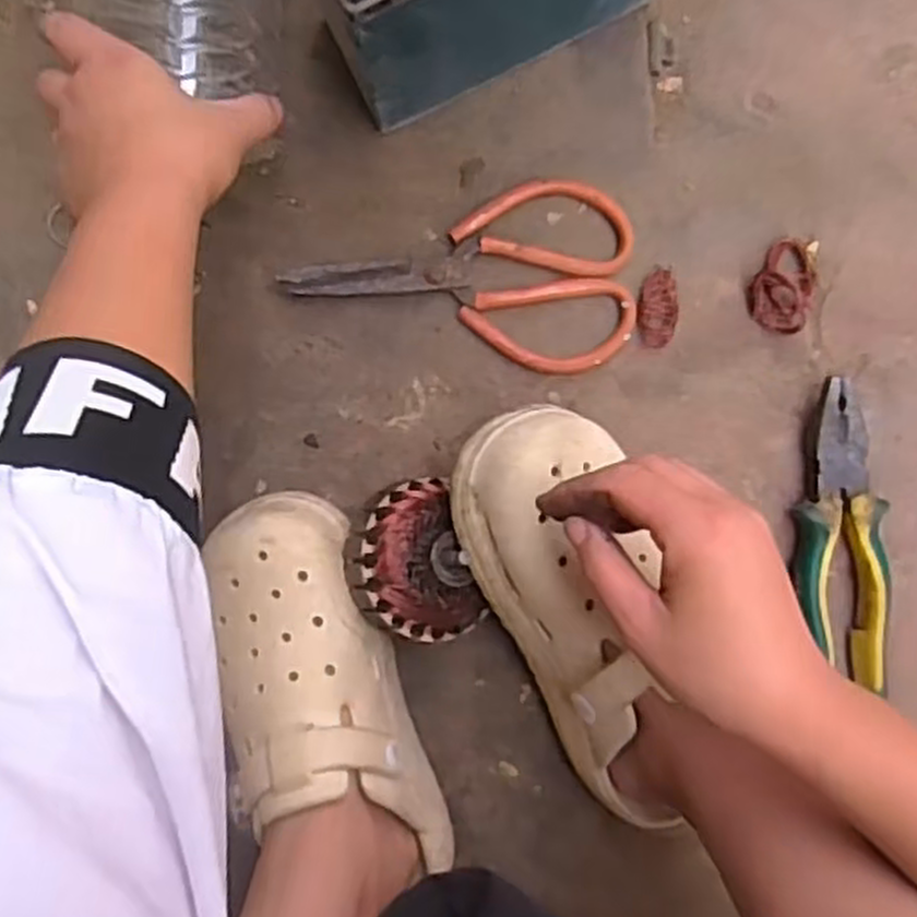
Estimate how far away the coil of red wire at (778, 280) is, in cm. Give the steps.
Edge pixels: (785, 237), (785, 334)
Real size across the line of sight: about 5.7 cm
Size in the image = 334 - 237 = 97 px
Focal length: about 880 px
Depth = focal length * real size / size in the image = 880 * 5.7 / 97 = 51.7 cm
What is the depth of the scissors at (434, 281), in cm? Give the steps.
Edge pixels: (293, 269), (599, 365)
Real size across the line of sight: about 18.5 cm
Size in the image = sqrt((599 - 293)^2 + (365 - 269)^2) = 321 px
Depth = focal length * real size / size in the image = 880 * 18.5 / 321 = 50.7 cm
